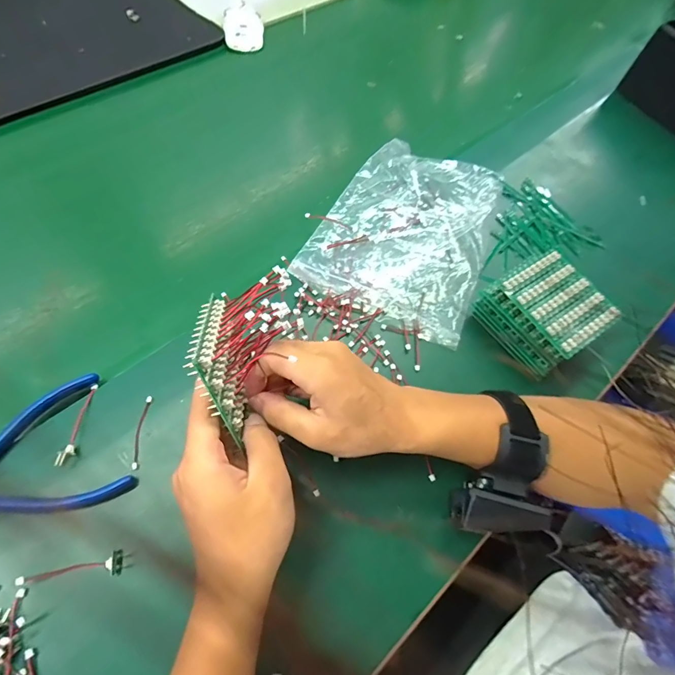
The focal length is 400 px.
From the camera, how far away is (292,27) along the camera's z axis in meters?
0.641

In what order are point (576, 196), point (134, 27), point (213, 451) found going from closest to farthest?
1. point (213, 451)
2. point (576, 196)
3. point (134, 27)

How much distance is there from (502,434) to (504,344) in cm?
12.1

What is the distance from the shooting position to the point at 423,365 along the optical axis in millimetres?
371

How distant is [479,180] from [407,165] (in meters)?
0.090

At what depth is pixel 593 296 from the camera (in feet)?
1.216

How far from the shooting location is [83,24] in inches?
23.81

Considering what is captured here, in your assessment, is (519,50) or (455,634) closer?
(455,634)

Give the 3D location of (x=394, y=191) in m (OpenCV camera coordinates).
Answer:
(0.065, -0.167, 0.461)

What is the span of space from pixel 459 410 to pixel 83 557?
28.6cm

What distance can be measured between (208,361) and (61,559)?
18.8 centimetres

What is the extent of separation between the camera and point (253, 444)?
0.255 m

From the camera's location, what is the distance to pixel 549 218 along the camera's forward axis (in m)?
0.473

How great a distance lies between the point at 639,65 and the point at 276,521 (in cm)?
80.3

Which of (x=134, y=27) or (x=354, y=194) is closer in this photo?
(x=354, y=194)

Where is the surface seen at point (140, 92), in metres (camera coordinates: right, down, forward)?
(-0.284, -0.352, 0.583)

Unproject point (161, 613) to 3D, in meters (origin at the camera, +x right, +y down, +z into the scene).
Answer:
(-0.122, 0.191, 0.277)

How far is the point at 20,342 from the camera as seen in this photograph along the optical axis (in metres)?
0.358

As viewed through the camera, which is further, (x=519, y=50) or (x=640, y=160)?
(x=519, y=50)

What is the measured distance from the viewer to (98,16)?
2.012 ft

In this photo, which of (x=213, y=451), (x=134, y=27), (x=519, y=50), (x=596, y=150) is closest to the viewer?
(x=213, y=451)

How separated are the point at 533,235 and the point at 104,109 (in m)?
0.594

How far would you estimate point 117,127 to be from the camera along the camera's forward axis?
57.3cm
